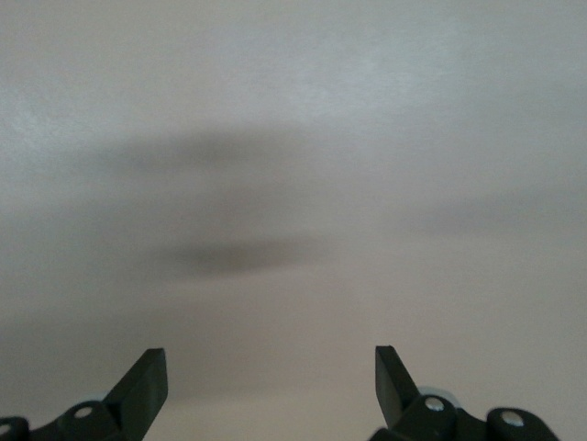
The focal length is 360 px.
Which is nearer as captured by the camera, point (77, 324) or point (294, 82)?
point (294, 82)

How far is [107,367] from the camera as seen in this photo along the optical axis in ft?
1.21

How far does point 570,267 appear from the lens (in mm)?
346

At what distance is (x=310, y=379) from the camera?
0.38 metres

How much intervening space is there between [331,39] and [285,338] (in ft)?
0.92

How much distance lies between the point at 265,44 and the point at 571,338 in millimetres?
419

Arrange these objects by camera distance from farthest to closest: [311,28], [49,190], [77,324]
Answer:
[77,324], [49,190], [311,28]

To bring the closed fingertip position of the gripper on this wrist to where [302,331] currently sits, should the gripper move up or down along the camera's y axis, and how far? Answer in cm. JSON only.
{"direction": "down", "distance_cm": 5.1}

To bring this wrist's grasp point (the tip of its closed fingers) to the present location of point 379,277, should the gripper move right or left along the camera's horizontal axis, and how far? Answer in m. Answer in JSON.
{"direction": "right", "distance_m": 0.092}

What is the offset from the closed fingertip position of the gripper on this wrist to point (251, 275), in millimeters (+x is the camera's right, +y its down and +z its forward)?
(-32, -8, 182)

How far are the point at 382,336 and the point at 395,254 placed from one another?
0.09m

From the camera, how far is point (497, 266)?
0.35m

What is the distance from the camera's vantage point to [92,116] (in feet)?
0.98

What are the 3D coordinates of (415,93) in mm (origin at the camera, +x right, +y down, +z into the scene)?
(101, -109, 300)

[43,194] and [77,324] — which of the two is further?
[77,324]

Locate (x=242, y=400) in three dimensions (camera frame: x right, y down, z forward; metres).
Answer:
(-0.058, 0.192, 0.382)

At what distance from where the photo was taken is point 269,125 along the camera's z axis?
0.31 metres

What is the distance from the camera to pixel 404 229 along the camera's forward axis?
1.103ft

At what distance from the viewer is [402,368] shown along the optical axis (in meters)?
0.13

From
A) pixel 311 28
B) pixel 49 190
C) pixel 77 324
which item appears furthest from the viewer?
pixel 77 324

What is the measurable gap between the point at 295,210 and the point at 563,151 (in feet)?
0.81

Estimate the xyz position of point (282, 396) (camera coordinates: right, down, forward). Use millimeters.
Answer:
(-14, 187, 380)

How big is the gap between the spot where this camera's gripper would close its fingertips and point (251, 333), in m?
0.21

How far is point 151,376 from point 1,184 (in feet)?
0.96

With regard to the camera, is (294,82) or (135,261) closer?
(294,82)

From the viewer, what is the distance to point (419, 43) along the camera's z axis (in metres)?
0.29

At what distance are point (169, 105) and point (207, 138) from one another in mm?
41
